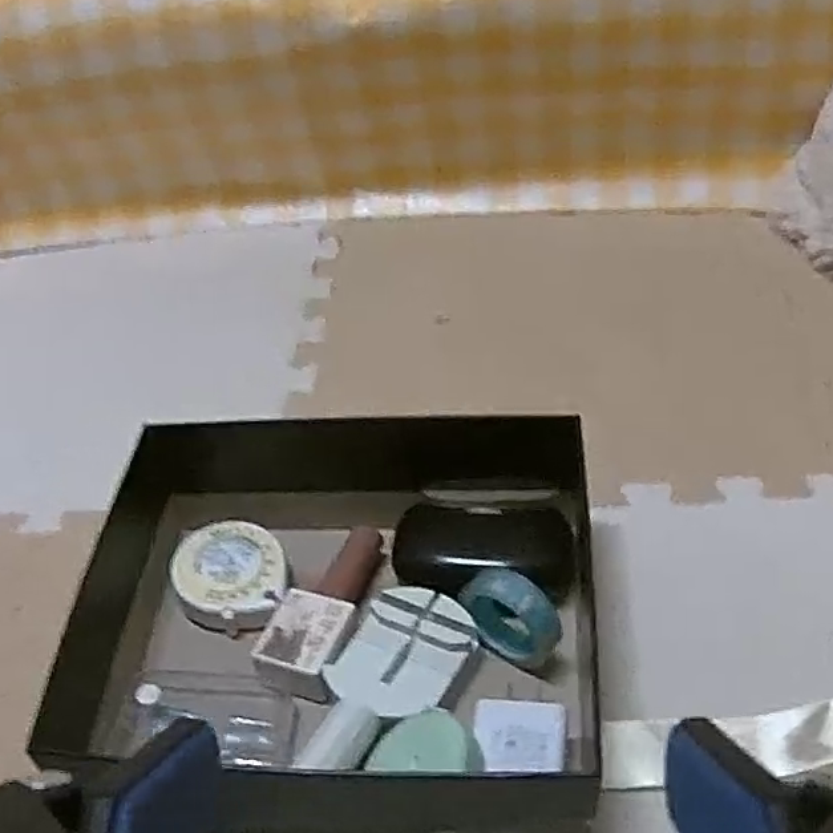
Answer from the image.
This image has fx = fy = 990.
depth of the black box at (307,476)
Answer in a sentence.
Seen from the camera, the black box at (307,476) lies at a depth of 0.452 metres.
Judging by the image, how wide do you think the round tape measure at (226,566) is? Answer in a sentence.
The estimated width of the round tape measure at (226,566) is 0.053 metres.
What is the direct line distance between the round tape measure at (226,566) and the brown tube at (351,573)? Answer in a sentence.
The direct distance between the round tape measure at (226,566) and the brown tube at (351,573) works out to 0.057 metres.
